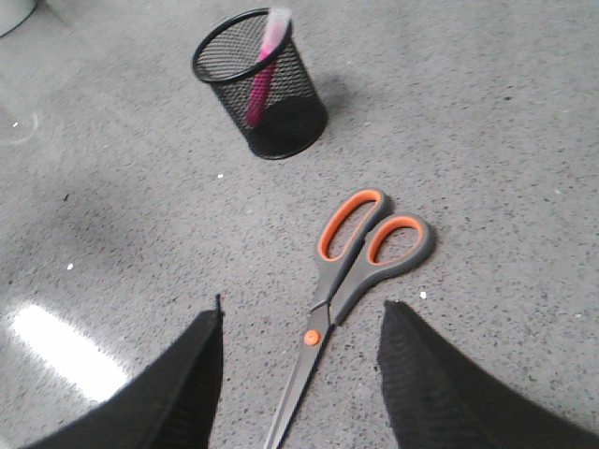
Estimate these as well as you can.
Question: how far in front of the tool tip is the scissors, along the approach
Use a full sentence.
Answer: To be level with the scissors, the gripper must still advance 0.179 metres.

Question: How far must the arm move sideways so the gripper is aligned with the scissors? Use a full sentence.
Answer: With respect to the gripper tips, the lateral displacement of the scissors is 0.033 metres right.

